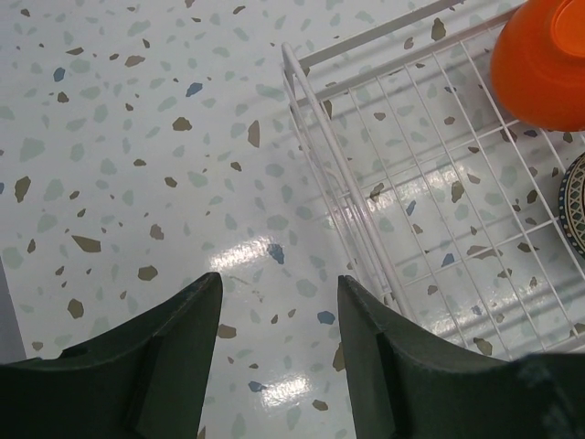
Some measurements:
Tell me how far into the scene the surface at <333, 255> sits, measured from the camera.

326 mm.

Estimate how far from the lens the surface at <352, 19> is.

356 mm.

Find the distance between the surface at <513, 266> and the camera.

316 mm.

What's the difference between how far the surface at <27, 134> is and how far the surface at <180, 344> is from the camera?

263 mm.

